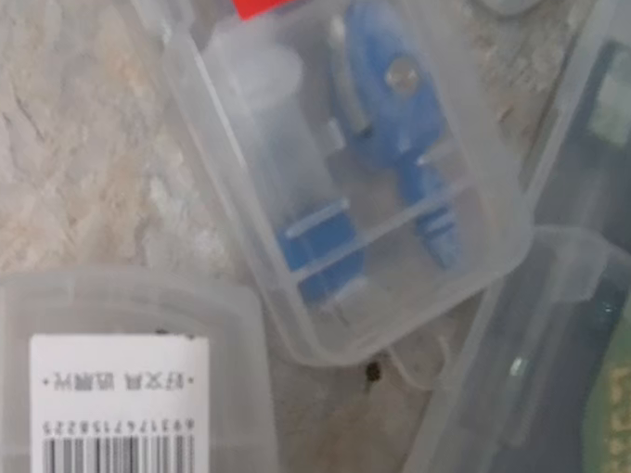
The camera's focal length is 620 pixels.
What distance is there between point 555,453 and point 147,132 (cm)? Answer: Best guess: 8.7 cm.
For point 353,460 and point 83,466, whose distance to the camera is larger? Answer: Looks like point 353,460.
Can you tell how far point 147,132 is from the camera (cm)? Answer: Looks like 10.4 cm.
